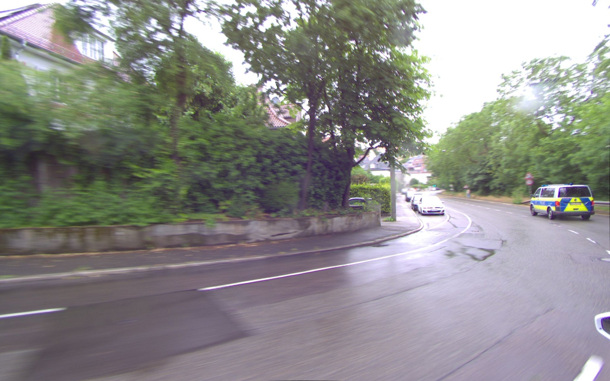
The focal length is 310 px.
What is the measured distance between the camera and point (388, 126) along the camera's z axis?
13.6 metres

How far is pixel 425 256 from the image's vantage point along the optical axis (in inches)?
328

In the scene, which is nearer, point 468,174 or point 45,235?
point 45,235

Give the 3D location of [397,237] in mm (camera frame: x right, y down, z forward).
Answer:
(3504, 1677, 12134)

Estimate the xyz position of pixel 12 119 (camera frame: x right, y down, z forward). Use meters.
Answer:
(-6.96, -1.66, 7.37)

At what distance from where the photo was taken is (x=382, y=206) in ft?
80.1

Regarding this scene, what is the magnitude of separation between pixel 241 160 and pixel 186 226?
2593mm

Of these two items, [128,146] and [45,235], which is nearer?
[45,235]

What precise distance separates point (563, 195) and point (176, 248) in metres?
19.9

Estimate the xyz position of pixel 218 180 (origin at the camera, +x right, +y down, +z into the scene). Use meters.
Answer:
(-2.79, -0.36, 9.79)

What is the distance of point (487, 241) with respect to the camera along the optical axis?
1069 centimetres

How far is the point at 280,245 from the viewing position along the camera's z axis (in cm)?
956

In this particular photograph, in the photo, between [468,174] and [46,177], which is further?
[468,174]

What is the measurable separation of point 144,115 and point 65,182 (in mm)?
2676

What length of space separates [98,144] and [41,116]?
4.39ft

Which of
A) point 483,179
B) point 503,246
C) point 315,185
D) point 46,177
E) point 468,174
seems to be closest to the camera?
point 46,177

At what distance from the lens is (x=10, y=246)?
22.2 feet

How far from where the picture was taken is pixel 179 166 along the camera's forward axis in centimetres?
876

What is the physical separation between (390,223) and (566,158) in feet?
60.8

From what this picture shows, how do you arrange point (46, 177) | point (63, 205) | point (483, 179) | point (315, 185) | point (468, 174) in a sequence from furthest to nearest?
point (468, 174)
point (483, 179)
point (315, 185)
point (46, 177)
point (63, 205)

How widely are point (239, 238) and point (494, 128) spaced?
163 feet

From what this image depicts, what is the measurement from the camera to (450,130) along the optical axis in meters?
55.3

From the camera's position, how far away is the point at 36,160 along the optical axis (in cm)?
784
